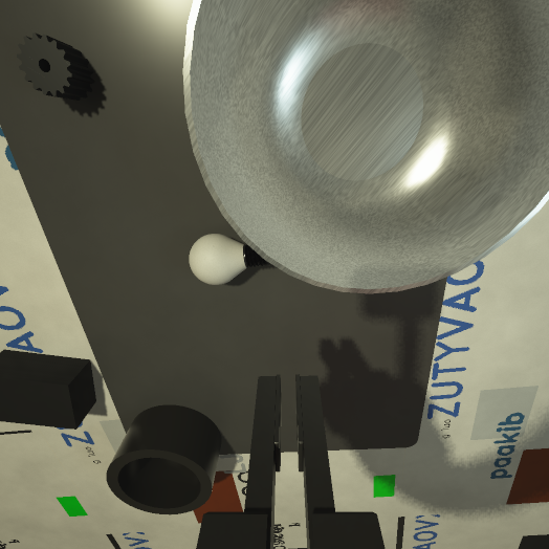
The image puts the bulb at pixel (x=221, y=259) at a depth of 0.20 m.
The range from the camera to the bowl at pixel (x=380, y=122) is 0.19 m.
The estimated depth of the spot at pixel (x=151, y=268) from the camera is 0.24 m.
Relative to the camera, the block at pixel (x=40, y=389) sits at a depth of 0.26 m.
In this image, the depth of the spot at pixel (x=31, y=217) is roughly 0.23 m.
